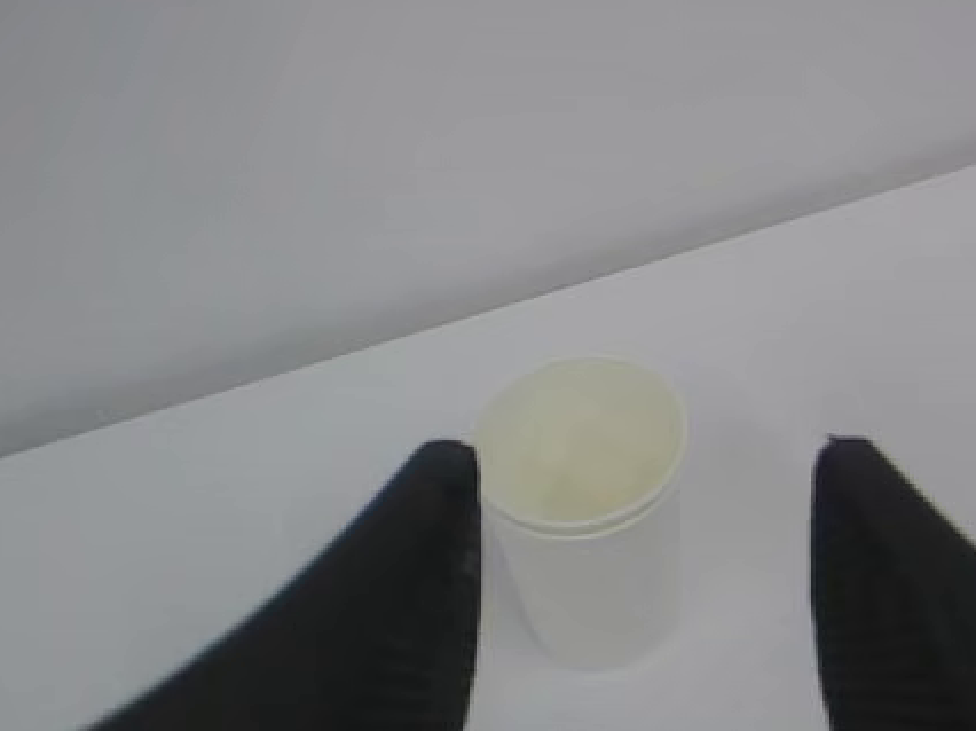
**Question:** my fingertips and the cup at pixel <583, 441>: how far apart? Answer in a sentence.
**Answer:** I'd put it at 265 mm.

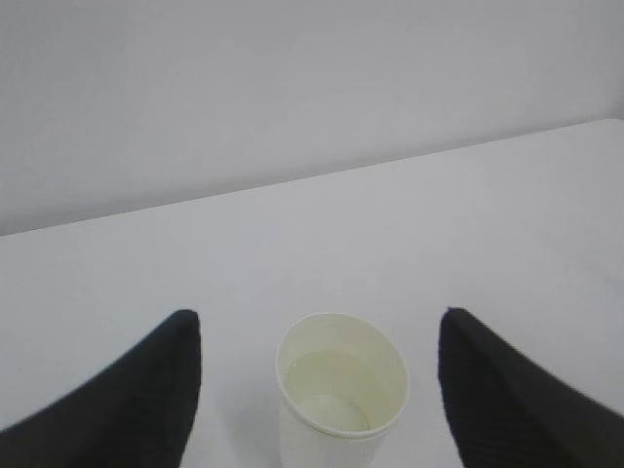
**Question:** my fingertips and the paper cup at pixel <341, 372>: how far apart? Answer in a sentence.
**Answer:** I'd put it at 194 mm.

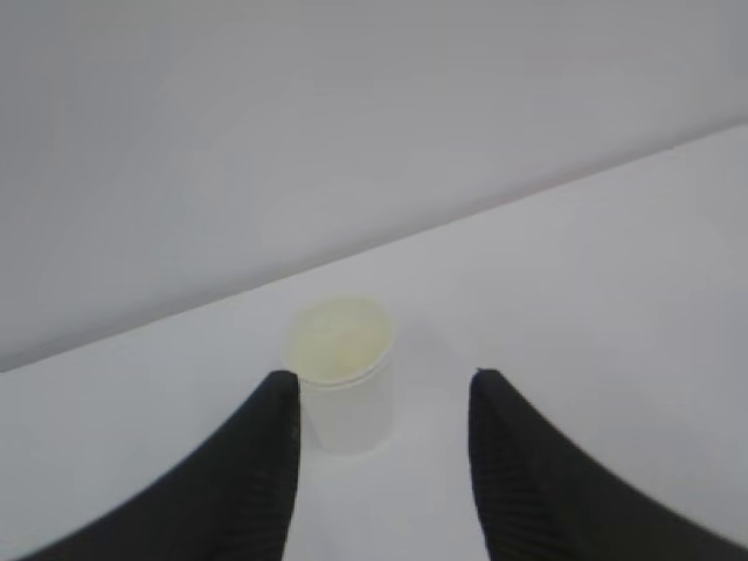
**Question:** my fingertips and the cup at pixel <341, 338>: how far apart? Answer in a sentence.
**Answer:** I'd put it at 248 mm.

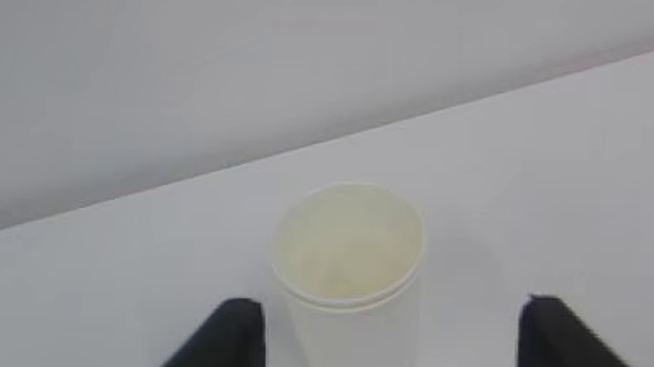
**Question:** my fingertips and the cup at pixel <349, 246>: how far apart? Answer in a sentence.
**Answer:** I'd put it at 260 mm.

